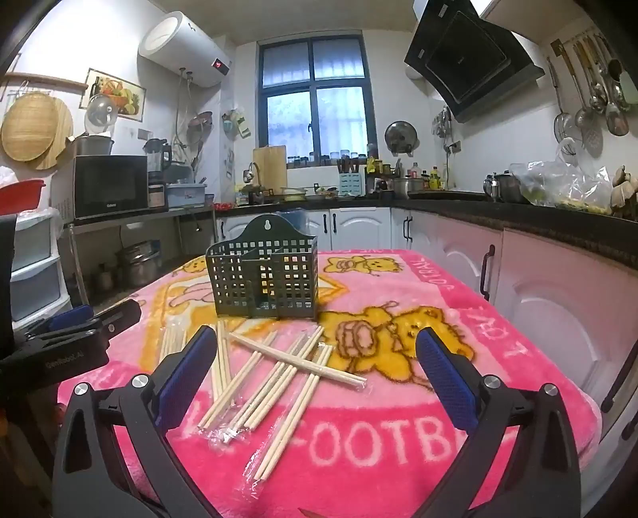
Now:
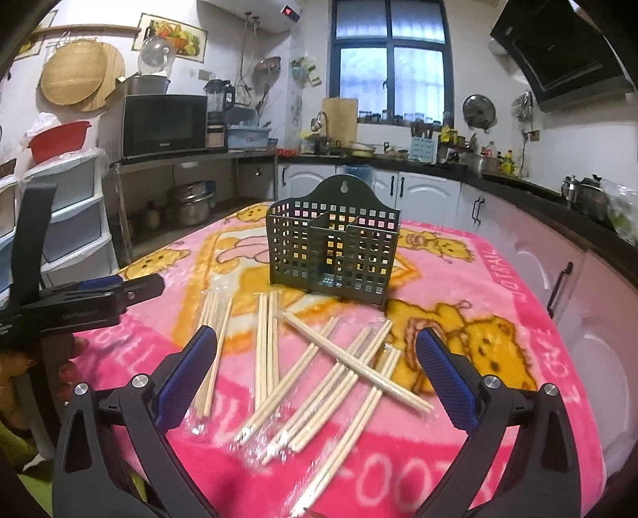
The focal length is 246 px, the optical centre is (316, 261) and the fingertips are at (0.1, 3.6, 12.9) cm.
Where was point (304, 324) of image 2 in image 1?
[248, 339]
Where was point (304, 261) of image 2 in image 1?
[242, 291]
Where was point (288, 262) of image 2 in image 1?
[229, 295]
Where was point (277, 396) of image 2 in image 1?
[230, 391]
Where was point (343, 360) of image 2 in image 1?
[283, 358]
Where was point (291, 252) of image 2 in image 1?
[231, 286]
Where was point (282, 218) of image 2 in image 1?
[219, 257]
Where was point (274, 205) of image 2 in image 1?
[211, 247]
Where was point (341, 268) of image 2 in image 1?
[274, 292]
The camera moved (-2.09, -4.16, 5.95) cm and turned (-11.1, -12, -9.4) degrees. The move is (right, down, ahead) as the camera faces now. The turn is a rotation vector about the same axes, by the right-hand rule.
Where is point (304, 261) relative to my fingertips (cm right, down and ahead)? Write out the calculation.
In image 1: (242, 291)
Lens distortion: small
Corrected for the turn = (242, 291) rotated by (11.1, 12, 9.4) degrees = (296, 235)
Parallax in y = 235 - 261 = -26 px
Pixels from centre = 235 - 261 = -26 px
Depth = (focal length * move down - pixels from centre * move ahead) / parallax = (246 * (-4.16) - (-26) * 5.95) / (-26) = (-1023.36 - (-154.7)) / (-26) = -868.66 / (-26) = 33.4 cm
Right of the camera = (x - centre x) * depth / focal length = (304 - 316) * 33.4 / 246 = -1.6 cm
Down from the camera = (y - centre y) * depth / focal length = (261 - 261) * 33.4 / 246 = 0.0 cm
From the fingertips = (right, down, depth) - fingertips = (-1.6, 0.0, 33.4) - (0.1, 3.6, 12.9) = (-1.7, -3.6, 20.5) cm
Between the fingers? no
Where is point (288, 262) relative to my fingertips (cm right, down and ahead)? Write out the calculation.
In image 1: (229, 295)
Lens distortion: small
Corrected for the turn = (229, 295) rotated by (11.1, 12, 9.4) degrees = (284, 237)
Parallax in y = 237 - 262 = -25 px
Pixels from centre = 237 - 261 = -24 px
Depth = (focal length * move down - pixels from centre * move ahead) / parallax = (246 * (-4.16) - (-24) * 5.95) / (-25) = (-1023.36 - (-142.8)) / (-25) = -880.56 / (-25) = 35.2 cm
Right of the camera = (x - centre x) * depth / focal length = (288 - 316) * 35.2 / 246 = -4.0 cm
Down from the camera = (y - centre y) * depth / focal length = (262 - 261) * 35.2 / 246 = 0.1 cm
From the fingertips = (right, down, depth) - fingertips = (-4.0, 0.1, 35.2) - (0.1, 3.6, 12.9) = (-4.1, -3.5, 22.3) cm
Between the fingers? no
